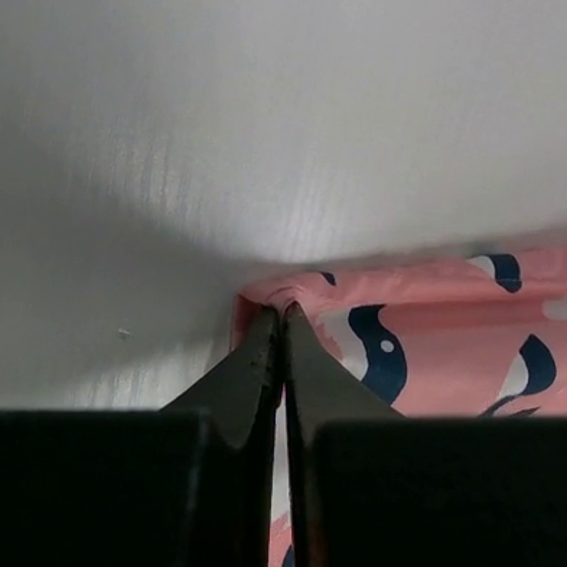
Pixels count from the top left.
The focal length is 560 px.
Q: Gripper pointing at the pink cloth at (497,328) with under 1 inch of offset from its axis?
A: No.
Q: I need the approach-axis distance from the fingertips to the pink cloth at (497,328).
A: About 1.3 centimeters.
